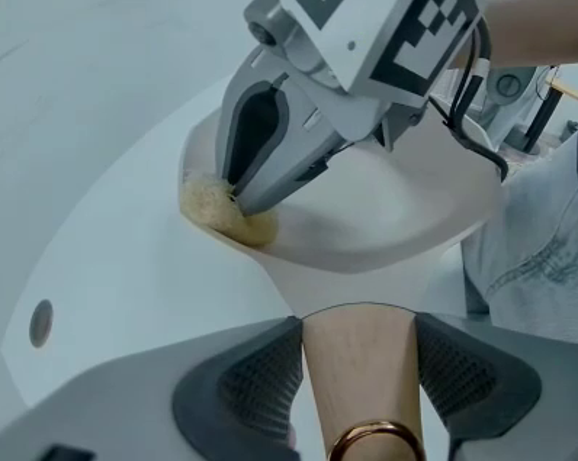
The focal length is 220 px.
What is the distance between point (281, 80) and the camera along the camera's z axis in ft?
0.371

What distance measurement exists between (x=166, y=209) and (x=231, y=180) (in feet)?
0.700

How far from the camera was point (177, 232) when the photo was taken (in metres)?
0.294

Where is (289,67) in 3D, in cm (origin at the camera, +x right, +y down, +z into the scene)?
(-0.4, -8.8, 10.4)

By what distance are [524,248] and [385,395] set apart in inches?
6.60

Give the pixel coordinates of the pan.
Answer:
[384, 225]

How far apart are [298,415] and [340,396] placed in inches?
4.88

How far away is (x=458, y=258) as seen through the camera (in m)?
0.189

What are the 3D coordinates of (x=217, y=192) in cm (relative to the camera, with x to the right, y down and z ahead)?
(-4.8, -2.5, 14.8)

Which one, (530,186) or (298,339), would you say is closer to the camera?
(298,339)

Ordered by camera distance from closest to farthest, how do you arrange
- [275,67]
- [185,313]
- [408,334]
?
[408,334] → [275,67] → [185,313]

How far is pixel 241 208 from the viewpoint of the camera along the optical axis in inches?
6.03

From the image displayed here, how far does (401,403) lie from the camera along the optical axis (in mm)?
63

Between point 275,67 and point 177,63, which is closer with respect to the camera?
point 275,67

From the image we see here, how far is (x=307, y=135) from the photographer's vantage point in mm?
109

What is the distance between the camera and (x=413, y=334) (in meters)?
0.077

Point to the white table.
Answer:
(137, 260)

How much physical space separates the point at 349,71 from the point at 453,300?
219mm

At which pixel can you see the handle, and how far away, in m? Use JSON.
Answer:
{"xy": [357, 397], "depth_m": 0.067}

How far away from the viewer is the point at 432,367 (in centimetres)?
6.4
